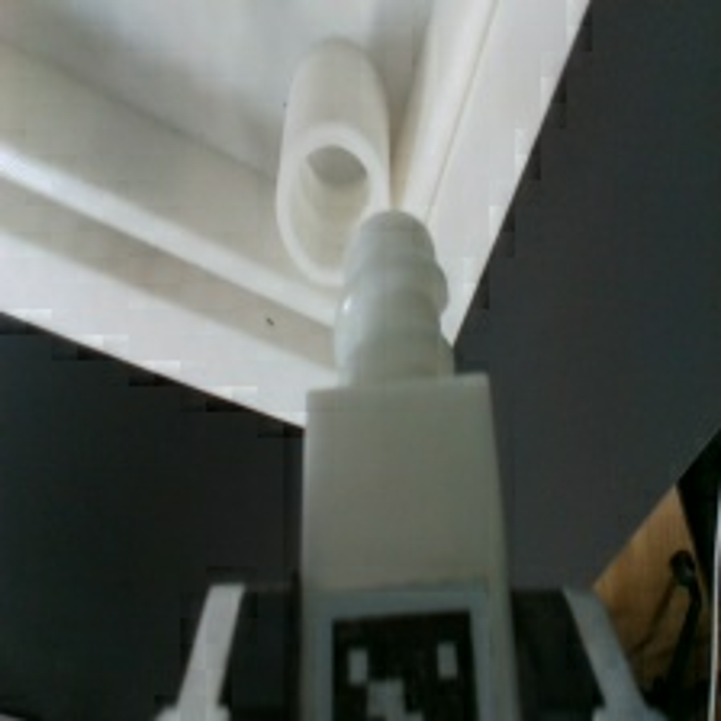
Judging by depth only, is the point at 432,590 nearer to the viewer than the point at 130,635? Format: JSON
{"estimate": true}
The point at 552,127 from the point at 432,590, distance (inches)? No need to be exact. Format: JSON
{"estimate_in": 5}
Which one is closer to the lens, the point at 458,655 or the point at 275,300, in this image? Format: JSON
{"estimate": "point at 458,655"}
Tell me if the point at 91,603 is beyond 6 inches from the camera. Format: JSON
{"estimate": true}
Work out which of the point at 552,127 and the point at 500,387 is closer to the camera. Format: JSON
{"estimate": "point at 552,127"}
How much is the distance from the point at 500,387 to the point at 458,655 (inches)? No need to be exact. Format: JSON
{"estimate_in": 6}
